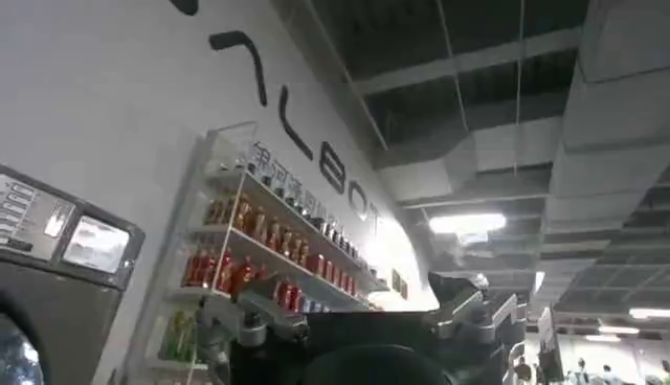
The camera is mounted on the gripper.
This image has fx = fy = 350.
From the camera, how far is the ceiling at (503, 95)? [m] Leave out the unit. 4.52
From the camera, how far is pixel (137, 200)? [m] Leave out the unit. 1.67
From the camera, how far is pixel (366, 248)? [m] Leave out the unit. 4.41
